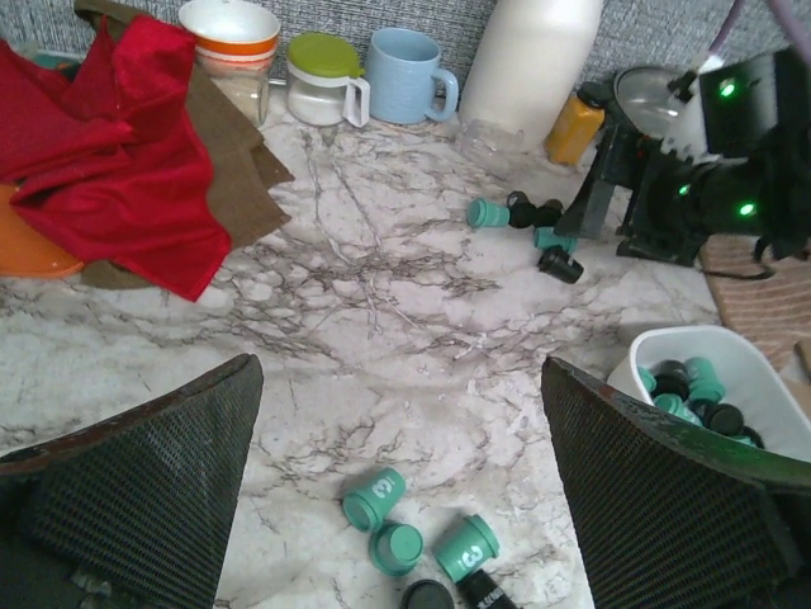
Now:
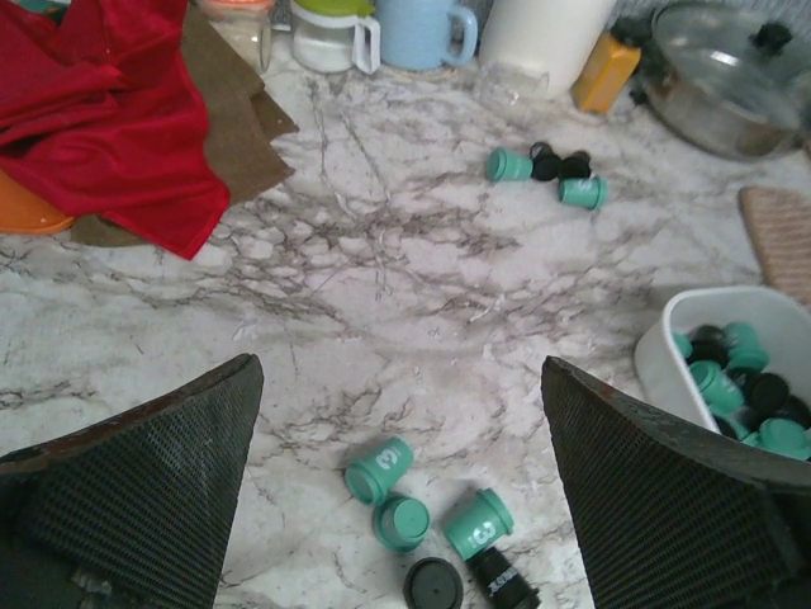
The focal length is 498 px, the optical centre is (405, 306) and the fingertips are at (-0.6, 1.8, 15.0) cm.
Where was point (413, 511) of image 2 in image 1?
[408, 536]
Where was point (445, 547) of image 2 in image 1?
[436, 571]
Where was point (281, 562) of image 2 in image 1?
[284, 588]
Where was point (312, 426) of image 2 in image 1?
[311, 459]
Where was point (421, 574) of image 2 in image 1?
[415, 596]
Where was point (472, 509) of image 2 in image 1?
[460, 534]
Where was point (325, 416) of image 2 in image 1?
[322, 449]
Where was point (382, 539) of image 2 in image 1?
[377, 565]
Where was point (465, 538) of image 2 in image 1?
[455, 561]
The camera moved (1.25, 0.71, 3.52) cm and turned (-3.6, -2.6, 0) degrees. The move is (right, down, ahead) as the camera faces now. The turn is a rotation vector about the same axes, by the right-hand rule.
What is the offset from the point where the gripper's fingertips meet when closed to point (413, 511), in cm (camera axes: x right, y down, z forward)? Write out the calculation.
In image 1: (408, 536)
Lens distortion: small
Corrected for the turn = (408, 536) rotated by (3.6, 2.6, 0) degrees = (430, 499)
Shift in x = 430 - 413 = 17 px
Pixels from centre = 430 - 405 = 25 px
Depth = (focal length * move right - pixels from centre * move ahead) / shift = (498 * 1.25 - 25 * 3.52) / 17 = (622.5 - 88) / 17 = 534.5 / 17 = 31.4 cm
Right of the camera = (x - centre x) * depth / focal length = (413 - 405) * 31.4 / 498 = 0.5 cm
Down from the camera = (y - centre y) * depth / focal length = (511 - 306) * 31.4 / 498 = 12.9 cm
From the fingertips = (right, down, depth) - fingertips = (0.5, 12.9, 31.4) - (-0.6, 1.8, 15.0) = (1.1, 11.1, 16.4) cm
Would closing now pinch that exact spot? no
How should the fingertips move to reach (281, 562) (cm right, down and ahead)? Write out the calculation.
In image 1: (284, 588)
Lens distortion: small
Corrected for the turn = (284, 588) rotated by (3.6, 2.6, 0) degrees = (311, 546)
Shift in x = 311 - 281 = 30 px
Pixels from centre = 311 - 405 = -94 px
Depth = (focal length * move right - pixels from centre * move ahead) / shift = (498 * 1.25 - (-94) * 3.52) / 30 = (622.5 - (-330.88)) / 30 = 953.38 / 30 = 31.8 cm
Right of the camera: about -7.9 cm
Down from the camera: about 16.5 cm
From the fingertips = (right, down, depth) - fingertips = (-7.9, 16.5, 31.8) - (-0.6, 1.8, 15.0) = (-7.3, 14.7, 16.8) cm
Would closing now pinch that exact spot? no
